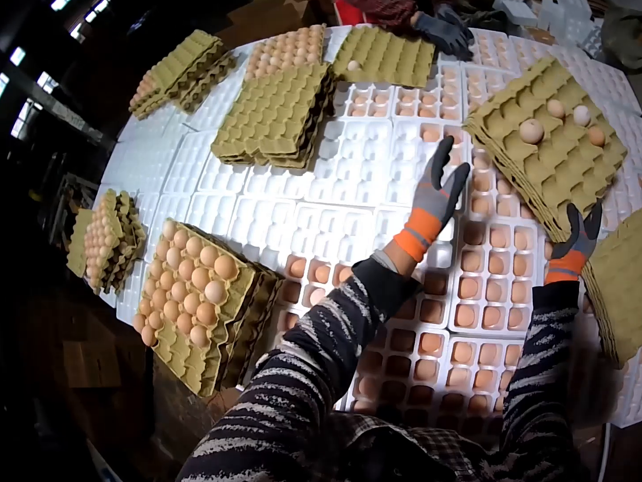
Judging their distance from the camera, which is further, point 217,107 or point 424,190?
point 217,107

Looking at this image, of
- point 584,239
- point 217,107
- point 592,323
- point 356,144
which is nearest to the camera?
point 584,239

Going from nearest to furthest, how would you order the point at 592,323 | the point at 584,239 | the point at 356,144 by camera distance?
the point at 584,239
the point at 592,323
the point at 356,144

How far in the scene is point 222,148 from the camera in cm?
66.2

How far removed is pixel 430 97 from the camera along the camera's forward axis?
620 mm

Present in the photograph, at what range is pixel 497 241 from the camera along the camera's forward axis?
19.79 inches

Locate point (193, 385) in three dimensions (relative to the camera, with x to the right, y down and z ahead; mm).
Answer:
(-269, 286, 452)

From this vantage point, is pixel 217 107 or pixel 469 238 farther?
pixel 217 107

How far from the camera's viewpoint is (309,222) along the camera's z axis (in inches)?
27.37

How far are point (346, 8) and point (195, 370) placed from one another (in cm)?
118.0

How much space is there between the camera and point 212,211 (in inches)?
29.04

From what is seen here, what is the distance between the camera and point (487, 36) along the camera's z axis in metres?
0.59

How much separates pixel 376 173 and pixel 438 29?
461 mm

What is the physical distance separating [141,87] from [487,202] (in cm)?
154.1

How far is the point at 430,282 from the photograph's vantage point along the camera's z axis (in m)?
0.53

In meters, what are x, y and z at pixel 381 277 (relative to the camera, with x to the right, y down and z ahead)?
(0.078, 0.048, 0.346)

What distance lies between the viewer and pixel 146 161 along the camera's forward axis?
3.110ft

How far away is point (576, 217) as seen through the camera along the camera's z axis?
0.994 ft

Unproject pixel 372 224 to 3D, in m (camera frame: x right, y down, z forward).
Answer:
(0.120, -0.038, 0.629)

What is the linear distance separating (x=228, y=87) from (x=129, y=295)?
2.791 feet

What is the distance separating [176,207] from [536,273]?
40.15 inches

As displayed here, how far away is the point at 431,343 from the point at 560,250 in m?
0.32
